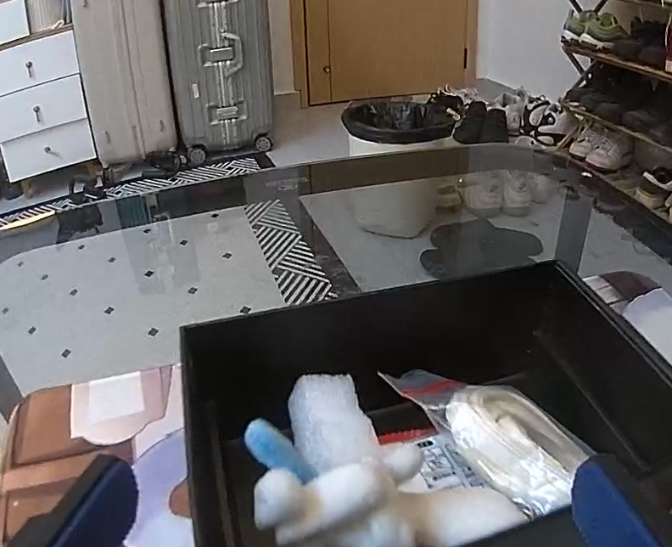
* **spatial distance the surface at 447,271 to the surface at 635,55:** 143.0 centimeters
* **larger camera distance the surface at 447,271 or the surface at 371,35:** the surface at 371,35
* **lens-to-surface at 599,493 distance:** 9.0 centimeters
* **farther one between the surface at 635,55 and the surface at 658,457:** the surface at 635,55
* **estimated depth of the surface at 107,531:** 8.6 centimeters
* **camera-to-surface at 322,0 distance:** 208.1 centimeters
